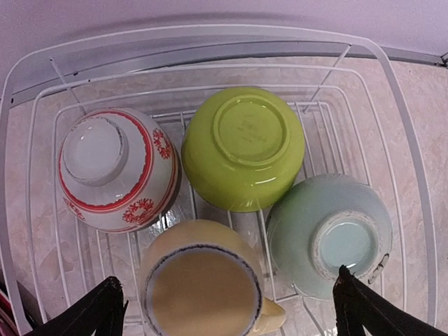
> Q: in the tool frame, how should the end effector translate to align with the lime green bowl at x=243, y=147 in centimeters? Format: JSON Positive means right and up.
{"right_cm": 1.3, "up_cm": 2.2}
> I'm aiming for the pale yellow mug: left or right from here? Format: JSON
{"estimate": "left"}
> How far does the hand have to reach forward to get level with the pale yellow mug in centimeters? Format: JSON
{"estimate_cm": 0.7}
